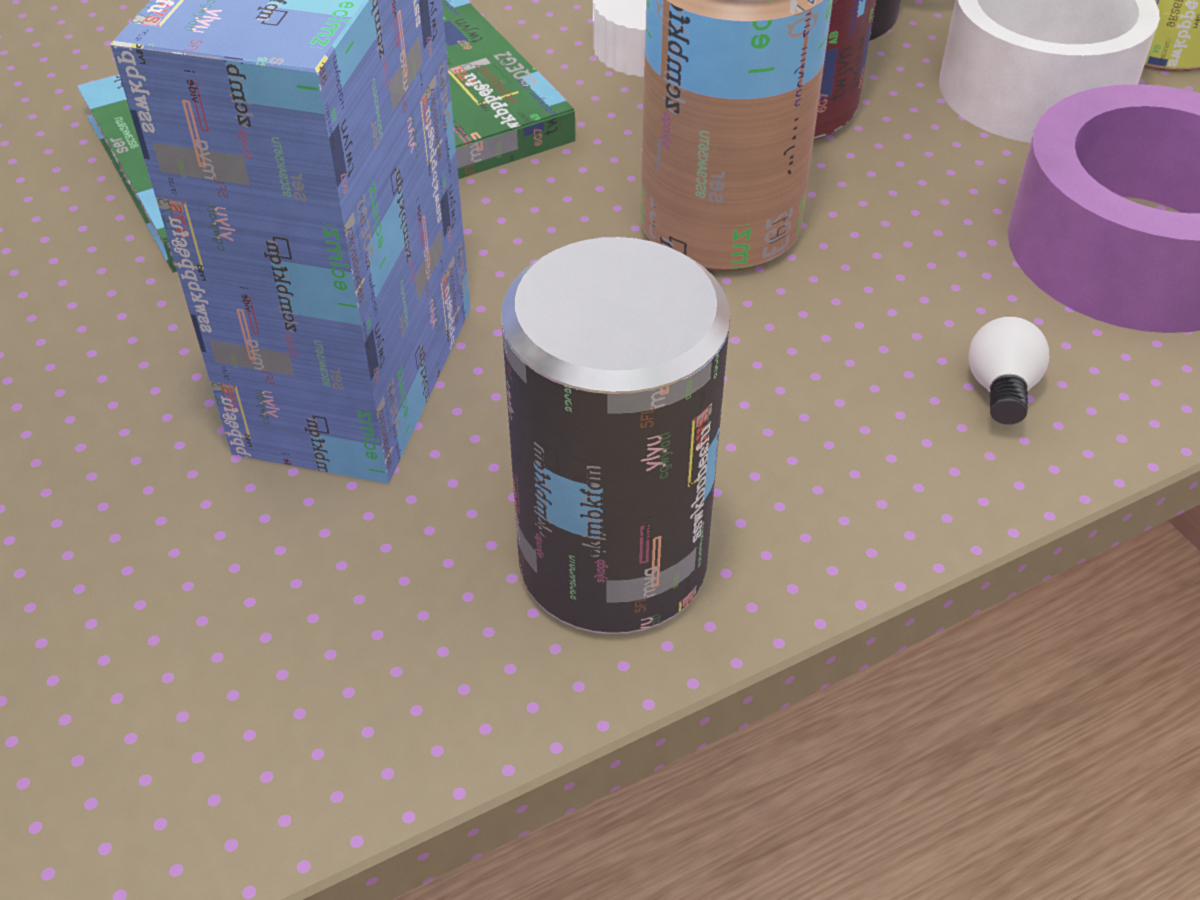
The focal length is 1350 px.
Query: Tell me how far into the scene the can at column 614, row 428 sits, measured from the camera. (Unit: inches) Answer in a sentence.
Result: The camera is separated from the can at column 614, row 428 by 14.9 in.
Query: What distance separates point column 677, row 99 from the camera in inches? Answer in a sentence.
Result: From the lens, point column 677, row 99 is about 20.8 in away.
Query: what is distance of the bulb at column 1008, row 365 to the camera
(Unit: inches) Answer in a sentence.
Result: The range from the camera to the bulb at column 1008, row 365 is 20.2 in.
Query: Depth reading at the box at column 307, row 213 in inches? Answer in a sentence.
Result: The box at column 307, row 213 is at a depth of 16.3 in.
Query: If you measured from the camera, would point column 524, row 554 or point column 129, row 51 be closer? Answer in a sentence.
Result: Between point column 129, row 51 and point column 524, row 554, the nearer to the camera turns out to be point column 129, row 51.
